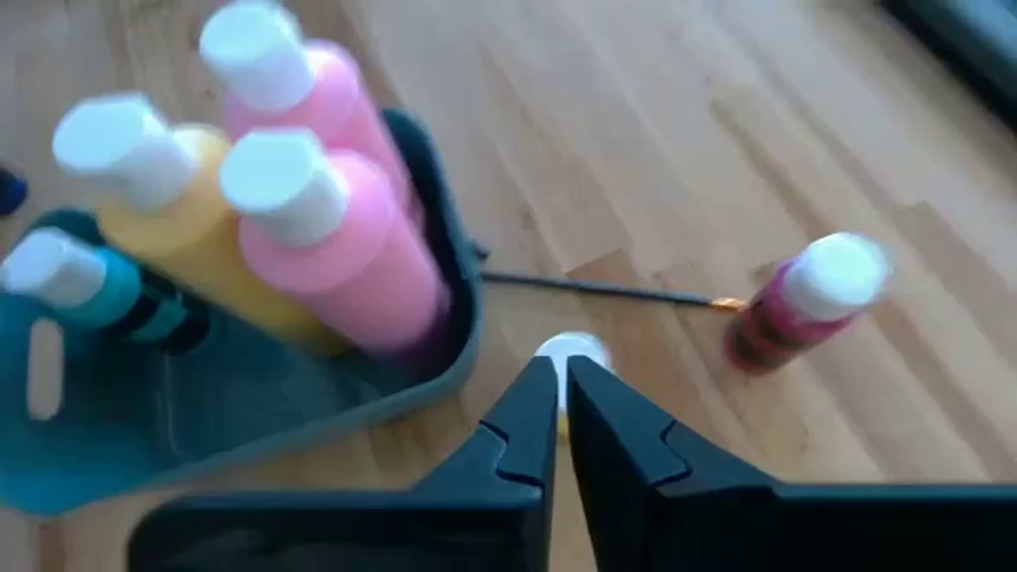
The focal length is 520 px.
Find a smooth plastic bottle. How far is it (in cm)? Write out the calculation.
Location: (334, 247)
Opposite edges: (305, 304), (389, 186)
Apparent size = √((389 − 305)² + (304 − 186)²) = 145 px
Real size ≈ 4.5 cm
Distance = focal length × real size / apparent size = 520 × 4.5 / 145 = 16.1 cm
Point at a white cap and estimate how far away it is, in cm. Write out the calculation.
Location: (118, 148)
Opposite edges: (95, 182), (161, 116)
Apparent size = √((161 − 95)² + (182 − 116)²) = 93 px
Real size ≈ 2.6 cm
Distance = focal length × real size / apparent size = 520 × 2.6 / 93 = 14.5 cm
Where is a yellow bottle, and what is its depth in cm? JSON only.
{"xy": [164, 213], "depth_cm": 15.9}
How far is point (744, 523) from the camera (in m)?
0.040
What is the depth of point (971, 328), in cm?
26.3
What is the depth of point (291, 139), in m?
0.136
